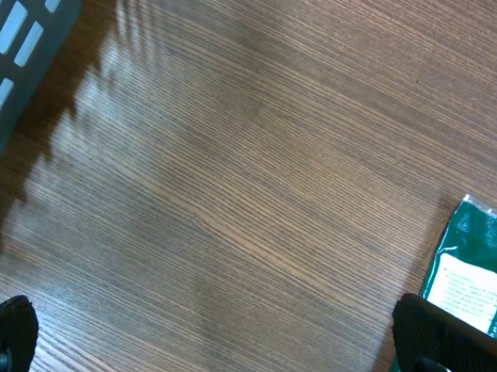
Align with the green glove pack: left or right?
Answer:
right
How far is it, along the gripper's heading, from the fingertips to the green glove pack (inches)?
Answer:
4.9
